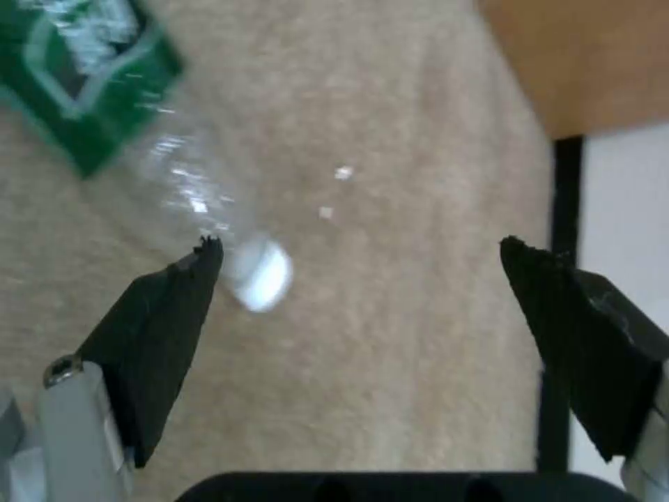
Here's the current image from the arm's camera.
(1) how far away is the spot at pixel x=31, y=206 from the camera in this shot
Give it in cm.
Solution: approx. 13.6 centimeters
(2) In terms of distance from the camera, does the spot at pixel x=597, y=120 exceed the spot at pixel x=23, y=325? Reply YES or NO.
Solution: YES
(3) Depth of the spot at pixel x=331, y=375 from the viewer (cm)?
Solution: approx. 23.7 centimeters
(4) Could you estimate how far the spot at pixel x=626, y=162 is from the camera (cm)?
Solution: approx. 53.2 centimeters
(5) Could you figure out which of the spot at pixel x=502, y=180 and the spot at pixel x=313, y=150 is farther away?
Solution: the spot at pixel x=502, y=180
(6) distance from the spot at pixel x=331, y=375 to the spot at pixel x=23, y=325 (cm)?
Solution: approx. 16.4 centimeters
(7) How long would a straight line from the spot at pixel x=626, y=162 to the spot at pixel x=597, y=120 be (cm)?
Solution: approx. 6.5 centimeters
